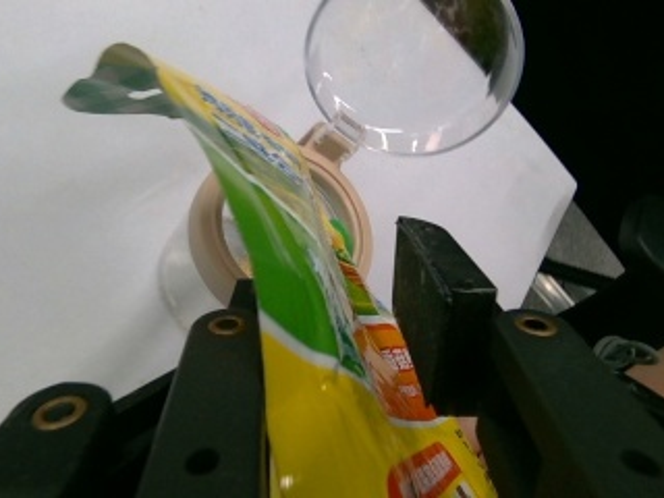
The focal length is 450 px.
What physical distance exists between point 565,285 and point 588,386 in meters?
1.553

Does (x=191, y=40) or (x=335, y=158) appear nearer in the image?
(x=335, y=158)

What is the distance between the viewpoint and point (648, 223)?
1.293 ft

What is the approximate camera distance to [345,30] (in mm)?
170

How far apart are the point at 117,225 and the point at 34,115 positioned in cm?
7.5

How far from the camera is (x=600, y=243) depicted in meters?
1.588

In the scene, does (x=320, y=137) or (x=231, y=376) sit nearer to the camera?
(x=231, y=376)

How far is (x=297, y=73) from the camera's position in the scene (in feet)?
1.102

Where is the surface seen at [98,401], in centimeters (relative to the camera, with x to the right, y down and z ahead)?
(-3.2, 2.1, 5.9)

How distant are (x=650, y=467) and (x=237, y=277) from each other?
138 mm

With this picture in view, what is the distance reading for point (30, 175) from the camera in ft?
0.741

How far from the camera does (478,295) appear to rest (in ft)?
0.256

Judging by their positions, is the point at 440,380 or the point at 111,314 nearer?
the point at 440,380

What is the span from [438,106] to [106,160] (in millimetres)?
182

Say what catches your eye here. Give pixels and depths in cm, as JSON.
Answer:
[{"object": "small round container", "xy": [206, 225], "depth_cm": 17.0}]

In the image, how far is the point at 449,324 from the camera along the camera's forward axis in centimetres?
7.9

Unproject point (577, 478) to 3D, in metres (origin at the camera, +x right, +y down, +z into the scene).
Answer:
(0.027, 0.025, 0.051)

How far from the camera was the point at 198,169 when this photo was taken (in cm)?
27.4
